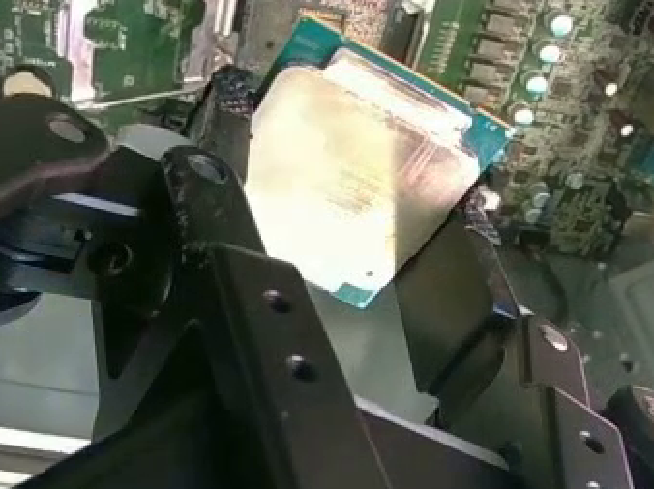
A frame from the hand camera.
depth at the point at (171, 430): 73 mm
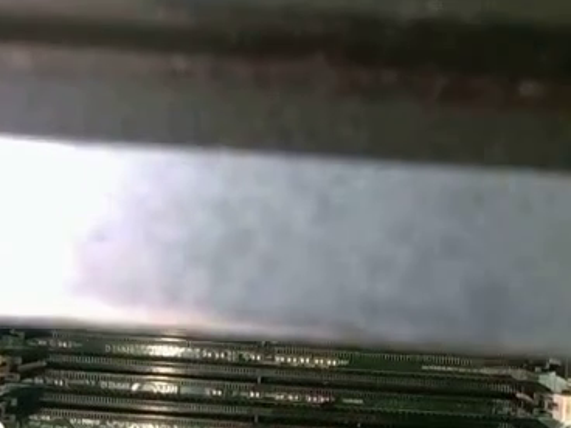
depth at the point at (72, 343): 171 mm
